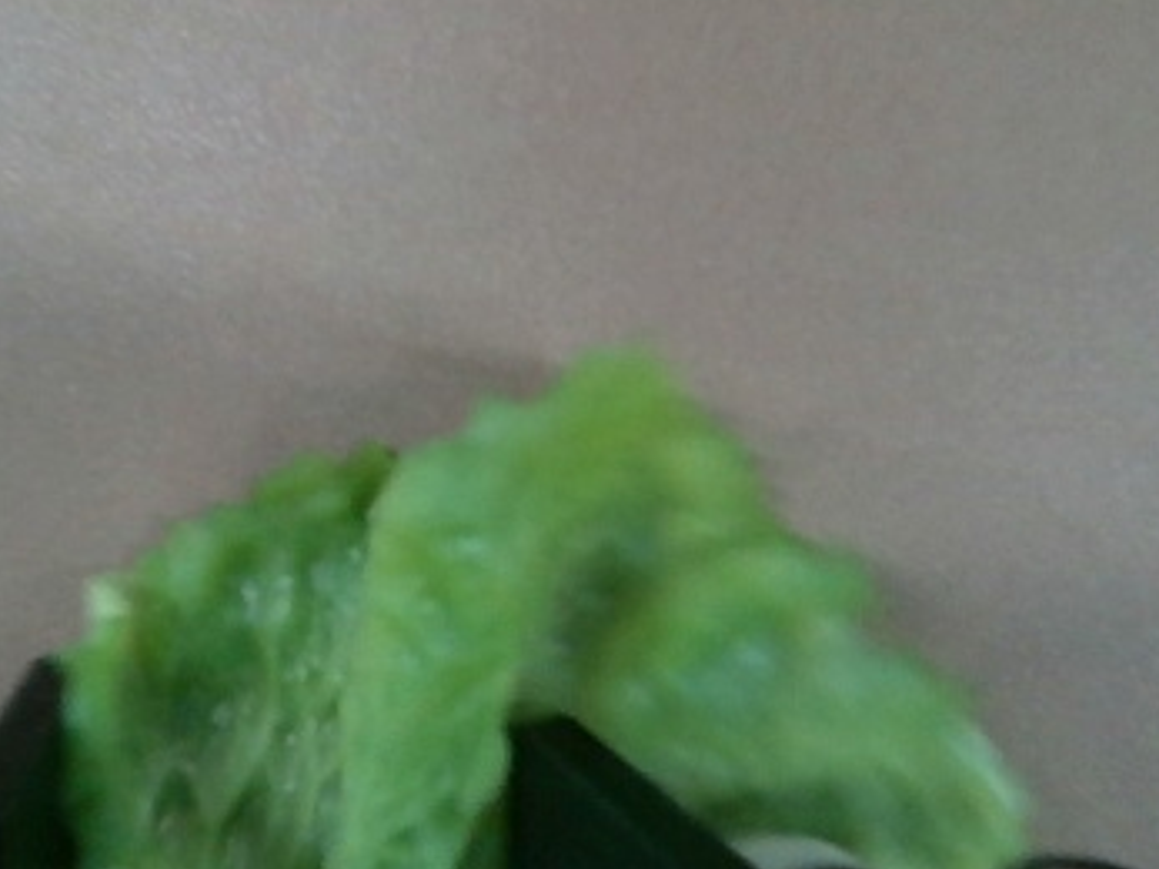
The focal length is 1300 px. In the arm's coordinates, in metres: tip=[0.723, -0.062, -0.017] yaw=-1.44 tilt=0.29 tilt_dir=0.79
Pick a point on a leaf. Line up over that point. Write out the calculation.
Leaf: at (469, 736)
Where the gripper would land: (324, 730)
Error right in the picture ≈ 0.024 m
Error up in the picture ≈ 0.010 m
Picture right, in the arm's axes = (cos(yaw), sin(yaw)) = (cos(-1.44), sin(-1.44)) = (0.130, -0.991)
Picture up, in the arm's axes = (-sin(yaw), cos(yaw)) = (0.991, 0.130)
Move = error right · picture right + error up · picture up = 0.024 · (0.130, -0.991) + 0.010 · (0.991, 0.130) = (0.013, -0.022) m
Goal = tip + move = (0.723, -0.062) + (0.013, -0.022) = (0.736, -0.084) m
Distance to move = √(0.013² + (-0.022)²) = 0.026 m
Lined up to begin with (within 0.02 m)? 0.026 ≥ 0.02, so no
